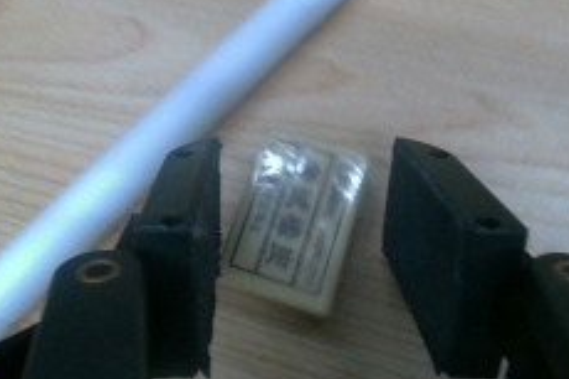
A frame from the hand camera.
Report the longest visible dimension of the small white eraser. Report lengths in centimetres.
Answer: 3.1
